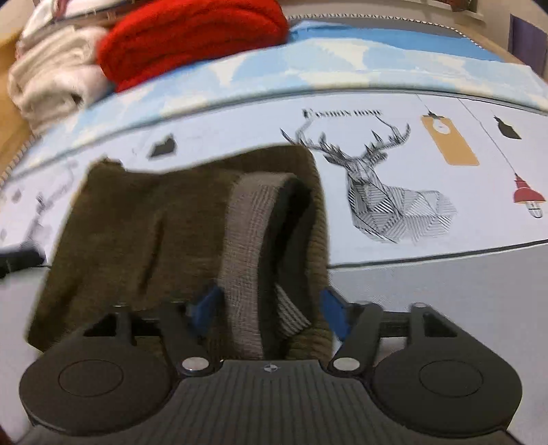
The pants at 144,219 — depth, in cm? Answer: 22.8 centimetres
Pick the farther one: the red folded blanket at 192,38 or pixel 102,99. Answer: Pixel 102,99
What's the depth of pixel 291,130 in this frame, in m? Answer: 0.354 metres
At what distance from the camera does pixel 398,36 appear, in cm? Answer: 57.0 centimetres
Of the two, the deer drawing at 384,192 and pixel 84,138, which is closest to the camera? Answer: The deer drawing at 384,192
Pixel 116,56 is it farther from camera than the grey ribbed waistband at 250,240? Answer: Yes
